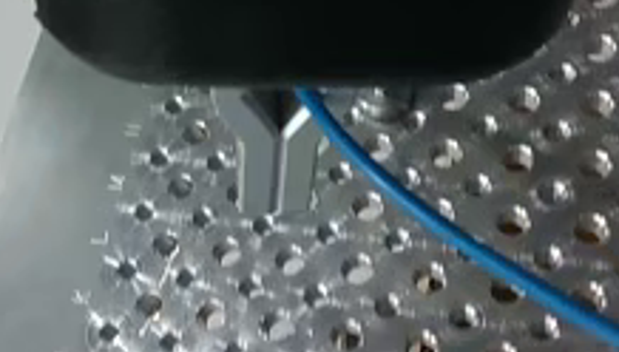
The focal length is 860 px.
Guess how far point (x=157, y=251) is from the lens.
267 millimetres
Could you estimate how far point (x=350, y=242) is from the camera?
256 millimetres
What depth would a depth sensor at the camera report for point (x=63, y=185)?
281 millimetres
